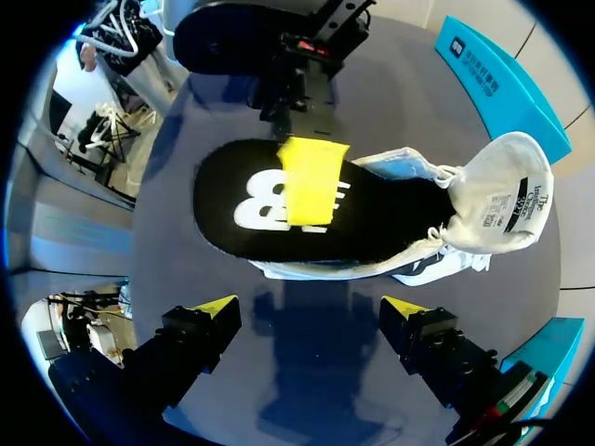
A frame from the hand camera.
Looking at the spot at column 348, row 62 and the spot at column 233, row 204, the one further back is the spot at column 348, row 62.
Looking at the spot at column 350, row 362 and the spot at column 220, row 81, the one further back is the spot at column 220, row 81.
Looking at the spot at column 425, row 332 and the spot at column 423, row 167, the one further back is the spot at column 423, row 167.
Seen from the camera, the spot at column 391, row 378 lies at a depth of 17.3 cm.
